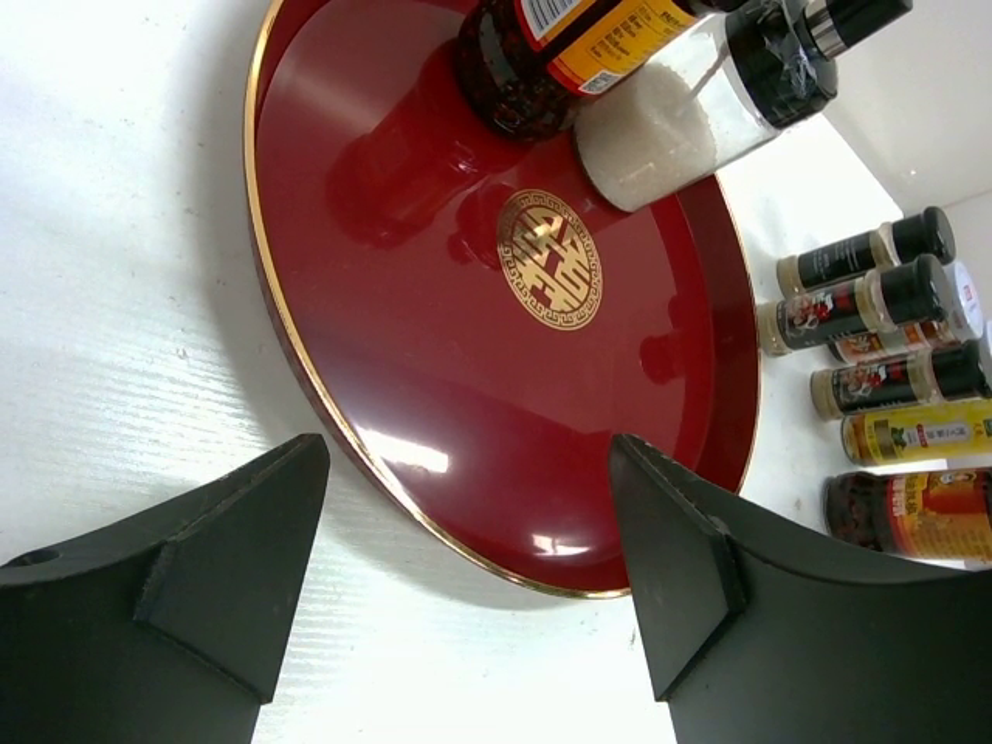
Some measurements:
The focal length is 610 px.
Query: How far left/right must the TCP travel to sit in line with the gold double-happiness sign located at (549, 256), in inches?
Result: right: 1.4 inches
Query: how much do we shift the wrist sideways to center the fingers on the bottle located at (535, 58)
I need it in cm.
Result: right: 2.5 centimetres
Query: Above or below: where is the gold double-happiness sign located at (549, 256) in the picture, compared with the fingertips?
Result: above
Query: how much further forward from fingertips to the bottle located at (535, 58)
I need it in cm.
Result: 17.0 centimetres
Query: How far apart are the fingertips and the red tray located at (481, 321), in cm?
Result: 10.8 centimetres
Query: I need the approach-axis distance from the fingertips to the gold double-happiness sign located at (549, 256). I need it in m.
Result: 0.145 metres
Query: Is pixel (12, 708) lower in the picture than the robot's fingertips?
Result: yes
